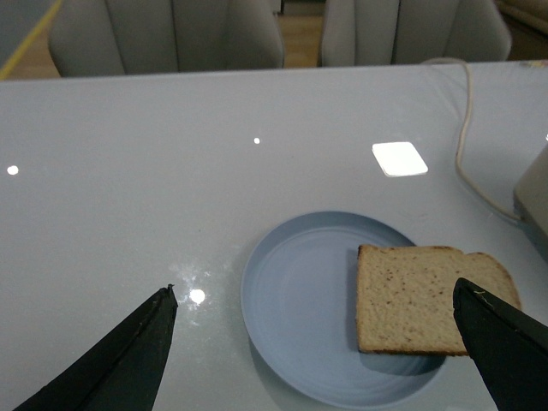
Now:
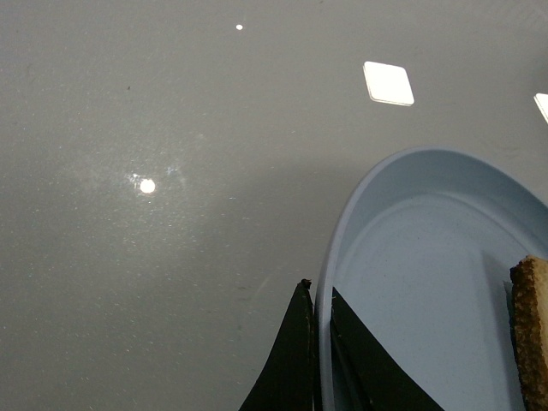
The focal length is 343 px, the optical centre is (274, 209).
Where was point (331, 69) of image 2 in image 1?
[302, 191]
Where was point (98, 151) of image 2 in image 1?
[186, 263]
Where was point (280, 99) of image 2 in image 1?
[274, 216]
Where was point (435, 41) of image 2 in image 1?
[368, 155]
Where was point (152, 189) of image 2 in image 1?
[215, 277]
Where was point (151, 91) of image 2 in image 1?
[206, 227]
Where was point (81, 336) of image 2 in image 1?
[194, 349]
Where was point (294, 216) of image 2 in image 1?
[289, 277]
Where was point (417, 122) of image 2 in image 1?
[359, 209]
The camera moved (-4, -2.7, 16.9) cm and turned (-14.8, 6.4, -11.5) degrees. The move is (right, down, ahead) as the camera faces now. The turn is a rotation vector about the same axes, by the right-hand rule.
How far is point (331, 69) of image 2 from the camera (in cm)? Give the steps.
In image 1: (302, 191)
Lens distortion: small
Corrected for the turn = (302, 191) rotated by (14.8, -6.4, 11.5) degrees = (276, 102)
Parallax in x = 276 - 331 = -55 px
Pixels from centre = 276 - 274 = 2 px
Depth = (focal length × move right - pixels from centre × move ahead) / parallax = (343 × (-4) - 2 × 16.9) / (-55) = (-1372 - 33.8) / (-55) = -1405.8 / (-55) = 25.6 cm
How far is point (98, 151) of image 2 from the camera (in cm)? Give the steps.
In image 1: (186, 263)
Lens distortion: small
Corrected for the turn = (186, 263) rotated by (14.8, -6.4, 11.5) degrees = (143, 151)
Parallax in x = 143 - 98 = 45 px
Pixels from centre = 143 - 274 = -131 px
Depth = (focal length × move right - pixels from centre × move ahead) / parallax = (343 × (-4) - (-131) × 16.9) / 45 = (-1372 - (-2213.9)) / 45 = 841.9 / 45 = 18.7 cm
